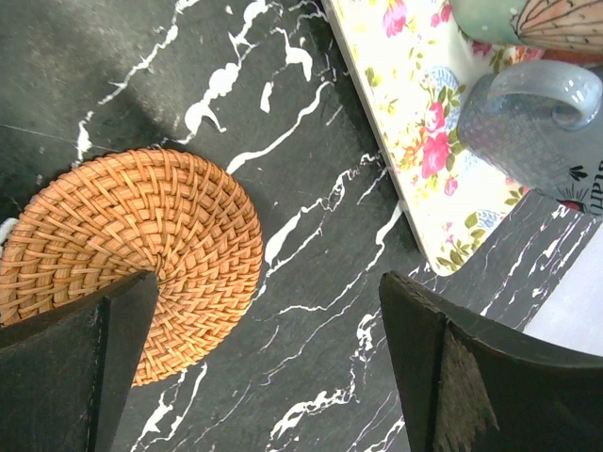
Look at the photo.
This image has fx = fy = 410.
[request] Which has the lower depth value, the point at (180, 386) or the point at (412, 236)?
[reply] point at (180, 386)
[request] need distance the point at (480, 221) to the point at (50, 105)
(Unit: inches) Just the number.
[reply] 9.8
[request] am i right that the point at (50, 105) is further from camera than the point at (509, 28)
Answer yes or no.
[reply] no
